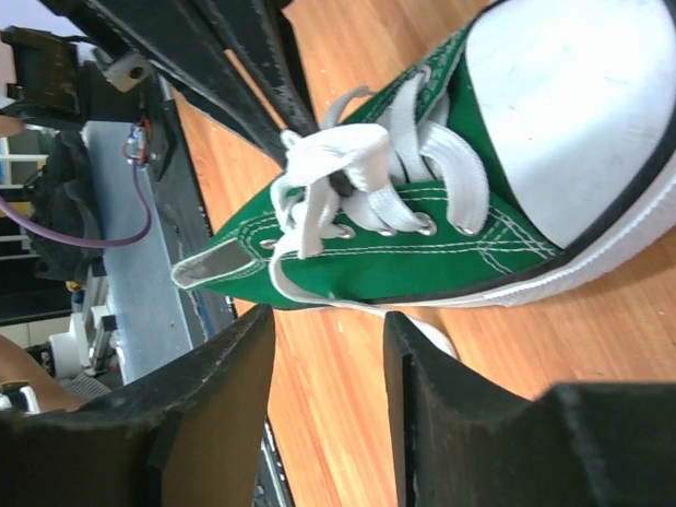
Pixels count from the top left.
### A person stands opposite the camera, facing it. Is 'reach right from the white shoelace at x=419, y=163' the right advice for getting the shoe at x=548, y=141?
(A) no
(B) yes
A

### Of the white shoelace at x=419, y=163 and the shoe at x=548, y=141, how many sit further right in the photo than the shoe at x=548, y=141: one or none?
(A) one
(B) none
B

